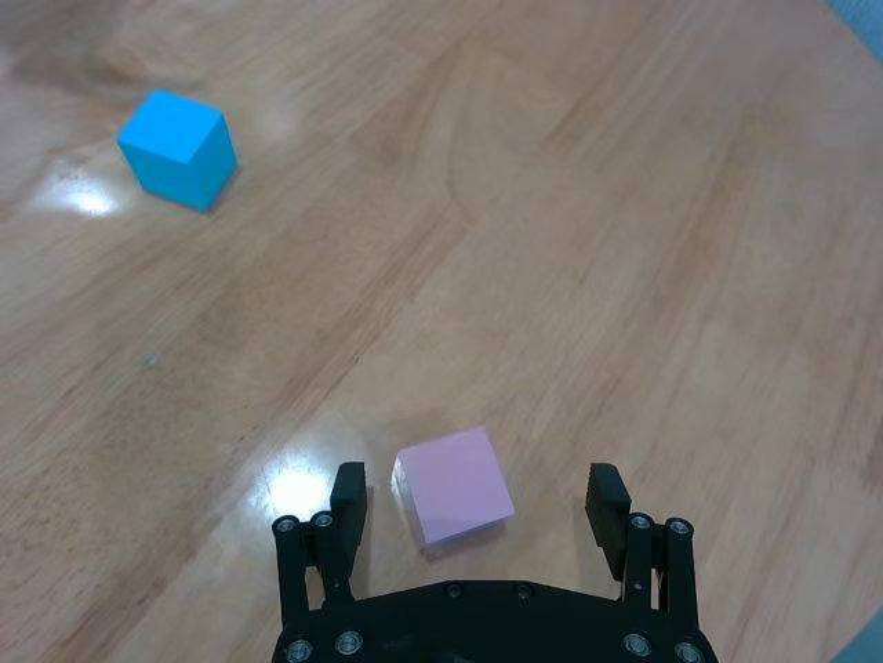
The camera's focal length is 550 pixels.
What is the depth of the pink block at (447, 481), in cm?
16.3
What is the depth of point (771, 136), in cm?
30.3
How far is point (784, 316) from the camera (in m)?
0.252
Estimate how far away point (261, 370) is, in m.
0.208
